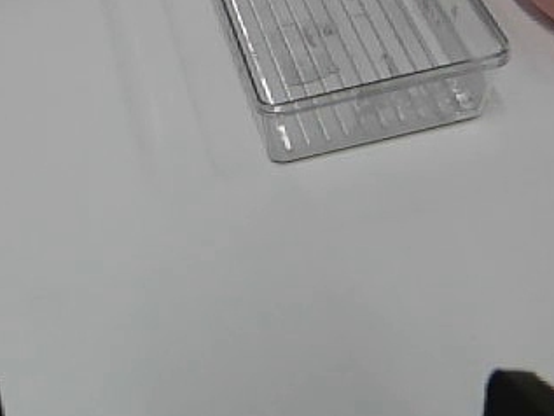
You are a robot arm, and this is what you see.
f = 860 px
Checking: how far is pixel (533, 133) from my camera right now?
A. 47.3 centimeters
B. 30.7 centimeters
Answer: A
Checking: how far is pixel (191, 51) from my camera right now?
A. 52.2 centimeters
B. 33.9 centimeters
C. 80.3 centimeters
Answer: A
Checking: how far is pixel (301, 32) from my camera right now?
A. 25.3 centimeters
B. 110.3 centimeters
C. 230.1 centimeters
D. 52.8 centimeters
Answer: D
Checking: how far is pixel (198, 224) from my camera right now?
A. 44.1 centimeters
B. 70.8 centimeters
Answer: A
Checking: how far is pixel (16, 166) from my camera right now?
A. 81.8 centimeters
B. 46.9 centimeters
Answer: B
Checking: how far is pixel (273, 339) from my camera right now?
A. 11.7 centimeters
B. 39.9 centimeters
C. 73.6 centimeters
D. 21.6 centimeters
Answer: B
